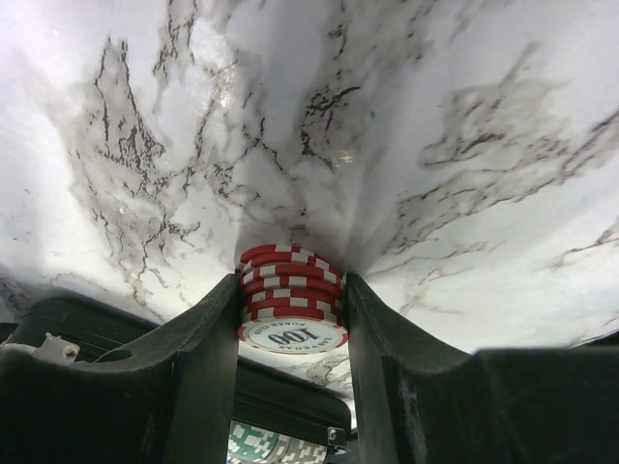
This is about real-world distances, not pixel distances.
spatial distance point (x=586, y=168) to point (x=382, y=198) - 5cm
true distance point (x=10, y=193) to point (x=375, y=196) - 12cm
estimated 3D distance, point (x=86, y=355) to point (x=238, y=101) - 15cm
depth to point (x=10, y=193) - 13cm
